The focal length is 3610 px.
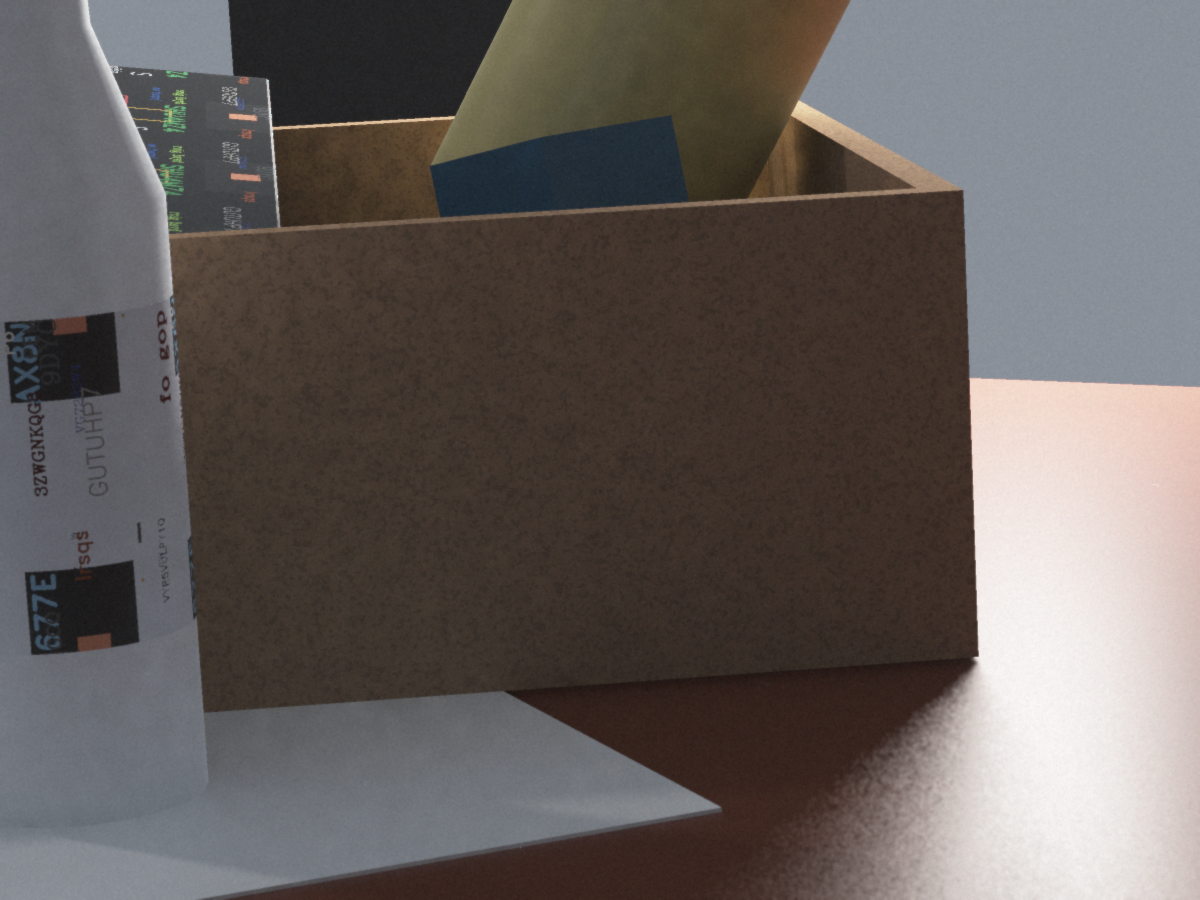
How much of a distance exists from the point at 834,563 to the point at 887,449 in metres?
0.03

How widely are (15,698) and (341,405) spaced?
0.13m

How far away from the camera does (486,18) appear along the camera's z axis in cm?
423.4

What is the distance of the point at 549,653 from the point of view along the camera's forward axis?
2.996 ft

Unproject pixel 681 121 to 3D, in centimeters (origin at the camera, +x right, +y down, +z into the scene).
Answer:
(2.4, -9.5, 104.6)

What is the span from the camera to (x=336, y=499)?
901 mm

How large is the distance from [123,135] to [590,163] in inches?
7.17

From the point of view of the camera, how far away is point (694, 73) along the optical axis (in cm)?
104.2

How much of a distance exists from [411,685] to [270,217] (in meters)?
0.13

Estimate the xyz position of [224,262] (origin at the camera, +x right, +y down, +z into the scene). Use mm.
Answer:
(-92, -46, 888)

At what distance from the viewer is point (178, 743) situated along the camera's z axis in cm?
82.3

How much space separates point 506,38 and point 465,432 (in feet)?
0.67

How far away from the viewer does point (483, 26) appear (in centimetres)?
423.8

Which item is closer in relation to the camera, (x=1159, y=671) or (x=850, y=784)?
(x=850, y=784)

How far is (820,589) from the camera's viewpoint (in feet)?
3.01

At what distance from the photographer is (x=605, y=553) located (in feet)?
2.99

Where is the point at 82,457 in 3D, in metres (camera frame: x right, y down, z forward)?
(-0.114, 0.002, 0.798)

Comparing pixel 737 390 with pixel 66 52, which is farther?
pixel 737 390

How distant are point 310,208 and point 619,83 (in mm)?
171

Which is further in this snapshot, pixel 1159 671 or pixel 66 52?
pixel 1159 671

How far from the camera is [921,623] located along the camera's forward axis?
0.92 m
